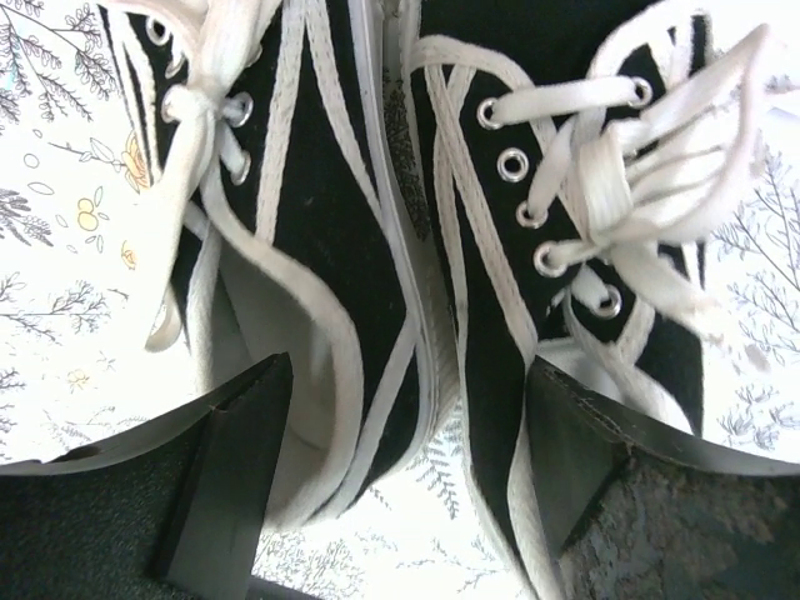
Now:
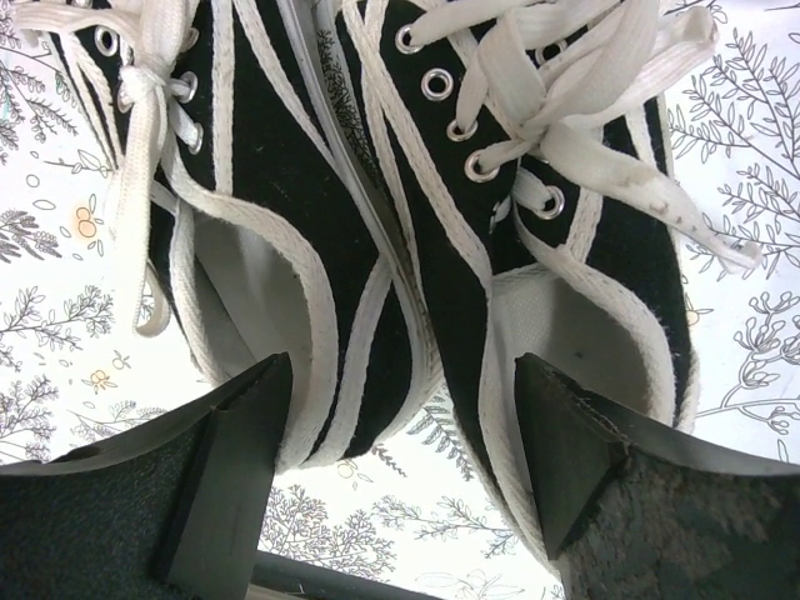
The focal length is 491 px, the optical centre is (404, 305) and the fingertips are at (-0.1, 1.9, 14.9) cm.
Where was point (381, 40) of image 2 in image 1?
[463, 109]
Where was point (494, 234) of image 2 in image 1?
[546, 321]
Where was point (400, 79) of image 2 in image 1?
[476, 152]
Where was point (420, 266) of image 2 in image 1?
[467, 339]
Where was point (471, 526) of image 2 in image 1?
[447, 563]
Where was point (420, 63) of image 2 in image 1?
[499, 140]
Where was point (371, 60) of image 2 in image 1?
[449, 126]
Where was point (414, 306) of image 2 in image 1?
[430, 367]
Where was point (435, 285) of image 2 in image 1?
[484, 364]
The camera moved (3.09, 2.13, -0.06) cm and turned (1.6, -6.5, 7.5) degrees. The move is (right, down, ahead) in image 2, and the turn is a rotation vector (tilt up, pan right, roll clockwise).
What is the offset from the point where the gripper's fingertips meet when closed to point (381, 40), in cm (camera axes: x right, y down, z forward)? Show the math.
Same point in image 1: (463, 109)
Lens distortion: small
Without the rotation = (463, 109) rotated by (-1.6, 6.5, -7.5) degrees = (494, 112)
Parallax in x = 494 - 381 = 113 px
Pixels from centre = 494 - 404 = 90 px
Depth = (focal length × move right - pixels from centre × move ahead) / parallax = (491 × 3.09 - 90 × (-0.06)) / 113 = (1517.19 - (-5.4)) / 113 = 1522.59 / 113 = 13.5 cm
Right of the camera = (x - centre x) × depth / focal length = (381 - 404) × 13.5 / 491 = -0.6 cm
Down from the camera = (y - centre y) × depth / focal length = (40 - 305) × 13.5 / 491 = -7.3 cm
Offset = (right, down, depth) - fingertips = (-0.6, -7.3, 13.5) - (-0.1, 1.9, 14.9) = (-0.5, -9.2, -1.4) cm
Between the fingers? no
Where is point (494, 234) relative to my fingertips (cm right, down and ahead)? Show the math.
Same point in image 1: (546, 321)
Lens distortion: small
Without the rotation = (546, 321) rotated by (-1.6, 6.5, -7.5) degrees = (611, 312)
Parallax in x = 611 - 494 = 117 px
Pixels from centre = 611 - 404 = 207 px
Depth = (focal length × move right - pixels from centre × move ahead) / parallax = (491 × 3.09 - 207 × (-0.06)) / 117 = (1517.19 - (-12.42)) / 117 = 1529.61 / 117 = 13.1 cm
Right of the camera = (x - centre x) × depth / focal length = (494 - 404) × 13.1 / 491 = 2.4 cm
Down from the camera = (y - centre y) × depth / focal length = (234 - 305) × 13.1 / 491 = -1.9 cm
Offset = (right, down, depth) - fingertips = (2.4, -1.9, 13.1) - (-0.1, 1.9, 14.9) = (2.5, -3.8, -1.8) cm
Between the fingers? no
